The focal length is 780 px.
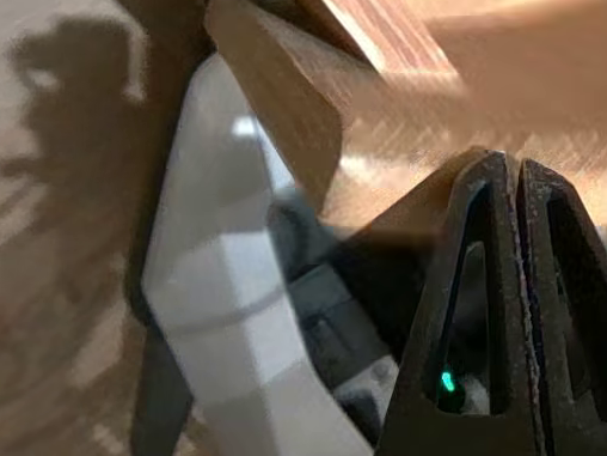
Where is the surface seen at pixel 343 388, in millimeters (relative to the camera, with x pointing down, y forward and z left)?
(122, 602, -33)

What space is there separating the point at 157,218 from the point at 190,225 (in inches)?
0.77

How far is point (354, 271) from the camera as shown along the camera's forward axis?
560 mm

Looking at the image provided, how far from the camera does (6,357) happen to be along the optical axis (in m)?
0.781

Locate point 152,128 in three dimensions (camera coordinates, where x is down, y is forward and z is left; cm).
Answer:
(-8.7, 71.5, 12.7)

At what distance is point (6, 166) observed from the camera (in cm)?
70.8

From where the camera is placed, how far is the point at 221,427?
564 mm

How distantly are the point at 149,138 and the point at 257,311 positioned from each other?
263 millimetres

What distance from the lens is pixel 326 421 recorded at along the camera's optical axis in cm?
56.0

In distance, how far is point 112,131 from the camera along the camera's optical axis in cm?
71.1

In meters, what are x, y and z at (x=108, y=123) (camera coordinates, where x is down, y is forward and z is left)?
(-0.089, 0.707, 0.162)

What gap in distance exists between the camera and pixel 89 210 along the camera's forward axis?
28.97 inches

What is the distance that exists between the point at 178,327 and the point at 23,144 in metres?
0.271

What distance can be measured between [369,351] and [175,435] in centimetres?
14.9

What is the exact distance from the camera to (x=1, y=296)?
0.755m

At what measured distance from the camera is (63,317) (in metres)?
0.775
